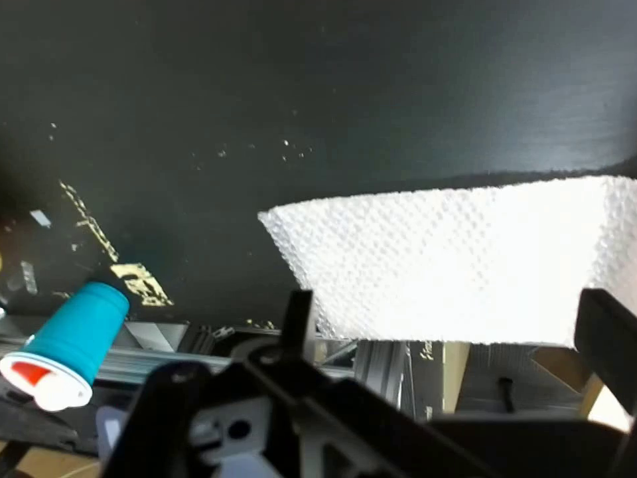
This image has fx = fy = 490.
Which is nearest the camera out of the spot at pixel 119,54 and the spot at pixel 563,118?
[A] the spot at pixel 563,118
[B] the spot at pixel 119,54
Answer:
A
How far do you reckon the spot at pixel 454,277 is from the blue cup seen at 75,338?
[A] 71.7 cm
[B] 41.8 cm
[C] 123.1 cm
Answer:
B
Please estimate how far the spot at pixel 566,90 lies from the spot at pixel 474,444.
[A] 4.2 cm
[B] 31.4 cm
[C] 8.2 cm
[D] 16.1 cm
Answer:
B
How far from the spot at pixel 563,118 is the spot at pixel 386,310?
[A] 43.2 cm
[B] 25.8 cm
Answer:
B
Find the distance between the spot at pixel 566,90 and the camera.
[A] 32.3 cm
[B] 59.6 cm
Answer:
A
